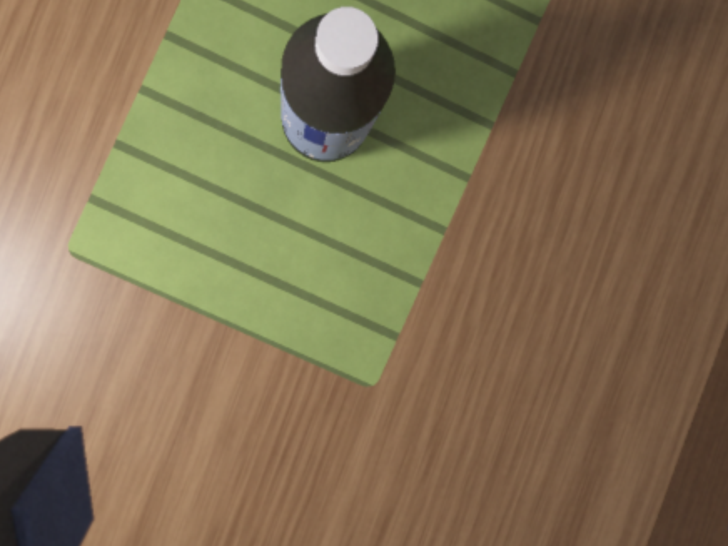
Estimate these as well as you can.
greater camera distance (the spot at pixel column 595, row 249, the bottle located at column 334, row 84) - the spot at pixel column 595, row 249
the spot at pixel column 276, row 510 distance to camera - 53.6 centimeters
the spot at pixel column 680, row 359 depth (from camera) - 57.2 centimeters
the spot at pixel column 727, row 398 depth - 138.1 centimeters
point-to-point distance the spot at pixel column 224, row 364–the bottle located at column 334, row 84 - 24.3 centimeters
